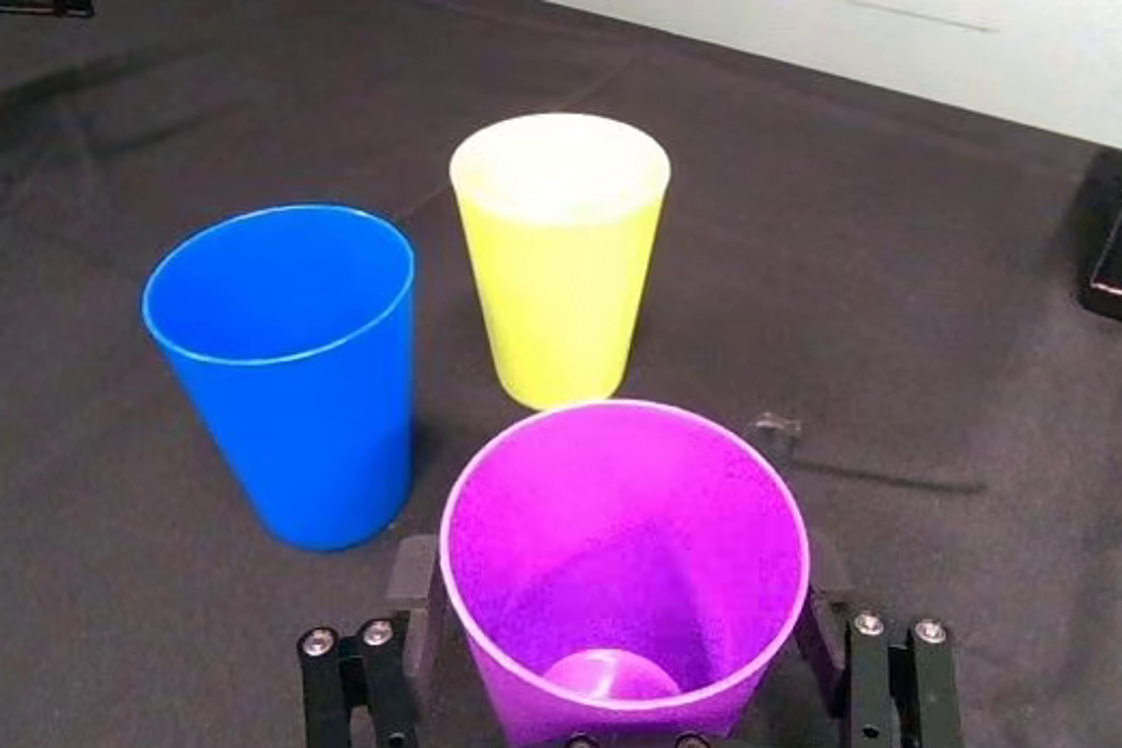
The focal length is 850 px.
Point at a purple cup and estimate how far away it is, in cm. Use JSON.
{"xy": [622, 557], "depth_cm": 18.4}
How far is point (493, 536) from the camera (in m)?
0.171
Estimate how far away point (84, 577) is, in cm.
23.2
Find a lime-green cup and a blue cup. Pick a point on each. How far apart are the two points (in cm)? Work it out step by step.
Lime-green cup: pixel (557, 254), depth ≈ 22.8 cm
Blue cup: pixel (289, 368), depth ≈ 18.2 cm
Offset in the image plane ≈ 6.3 cm
Depth offset = 22.8 − 18.2 = 4.6 cm
Straight-line distance = √(offset in the image plane² + depth offset²) = √(6.3² + 4.6²) = 7.8 cm
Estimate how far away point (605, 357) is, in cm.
26.6
